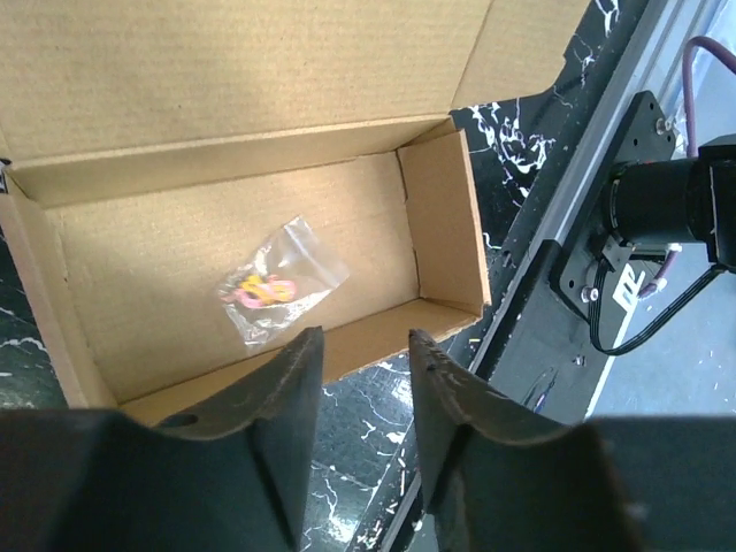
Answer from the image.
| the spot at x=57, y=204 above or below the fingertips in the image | above |
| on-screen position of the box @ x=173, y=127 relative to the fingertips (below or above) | above |
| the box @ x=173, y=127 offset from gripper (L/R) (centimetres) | left: 6 |
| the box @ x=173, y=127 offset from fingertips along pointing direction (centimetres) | 5 |
